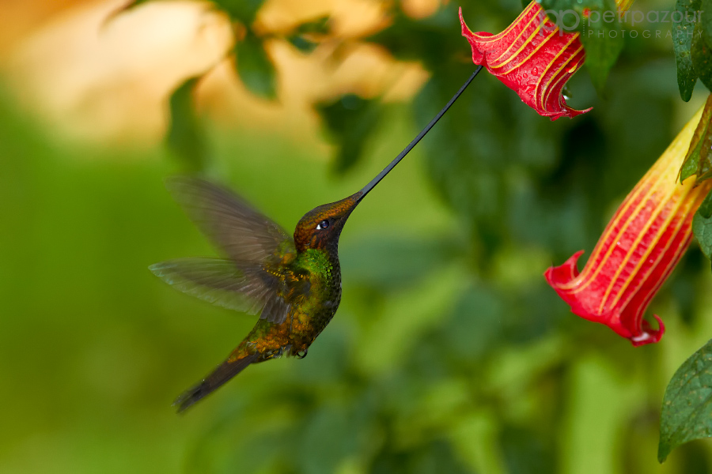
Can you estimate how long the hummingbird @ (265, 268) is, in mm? 237 mm
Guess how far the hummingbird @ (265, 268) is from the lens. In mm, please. 589 mm
